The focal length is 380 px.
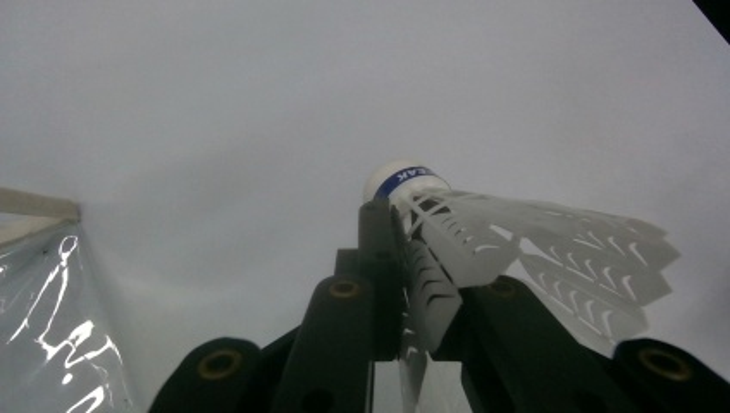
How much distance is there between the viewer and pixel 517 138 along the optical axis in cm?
28.1

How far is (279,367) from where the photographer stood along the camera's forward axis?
0.067 m

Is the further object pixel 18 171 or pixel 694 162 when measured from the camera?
pixel 694 162

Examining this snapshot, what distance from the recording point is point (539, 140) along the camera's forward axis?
11.23 inches

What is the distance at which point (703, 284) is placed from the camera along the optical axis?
27.8cm

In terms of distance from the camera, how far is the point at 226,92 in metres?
0.238

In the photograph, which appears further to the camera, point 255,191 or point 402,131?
point 402,131

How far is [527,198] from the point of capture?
0.266 metres

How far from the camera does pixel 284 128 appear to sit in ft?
0.787

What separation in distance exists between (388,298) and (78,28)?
0.268 m

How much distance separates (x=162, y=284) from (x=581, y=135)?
312 millimetres

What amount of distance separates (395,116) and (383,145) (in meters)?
0.026

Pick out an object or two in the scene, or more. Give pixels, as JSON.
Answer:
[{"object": "skirt", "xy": [532, 250]}]

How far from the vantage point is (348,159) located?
243 mm

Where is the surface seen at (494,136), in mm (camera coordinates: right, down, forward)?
(96, -52, 276)

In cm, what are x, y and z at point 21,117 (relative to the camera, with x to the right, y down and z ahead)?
(-19.1, -4.9, 20.6)

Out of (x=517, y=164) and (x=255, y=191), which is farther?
(x=517, y=164)

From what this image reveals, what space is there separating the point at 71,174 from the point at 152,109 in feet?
0.186
